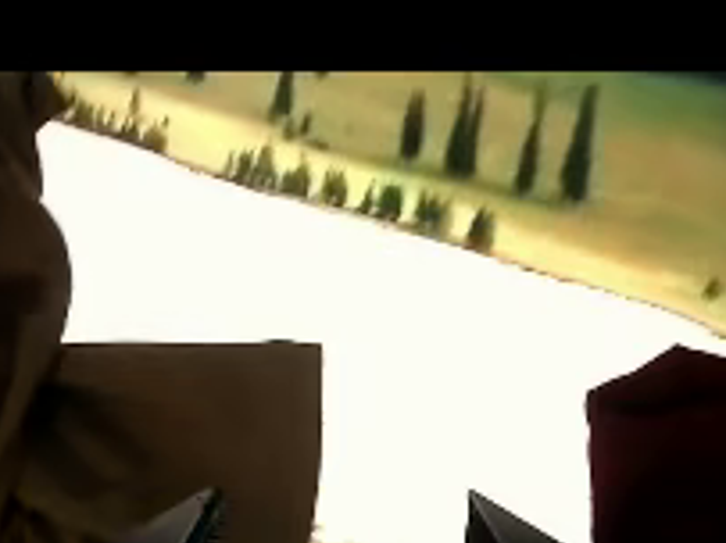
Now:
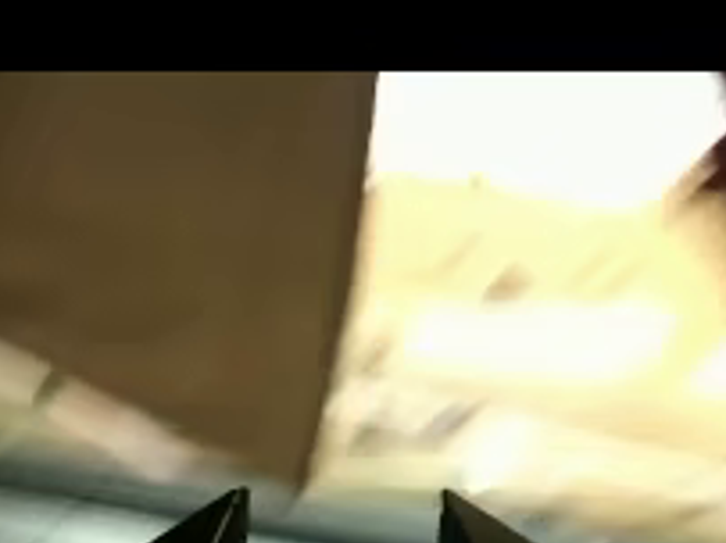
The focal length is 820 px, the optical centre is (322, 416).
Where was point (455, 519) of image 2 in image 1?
on the gripper
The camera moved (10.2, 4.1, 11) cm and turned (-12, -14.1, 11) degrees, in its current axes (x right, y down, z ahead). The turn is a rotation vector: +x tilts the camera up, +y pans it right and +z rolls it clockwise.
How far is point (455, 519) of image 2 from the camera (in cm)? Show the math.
Match in image 1: it moves with the camera, so can't triangulate
Depth ≈ 14.9 cm
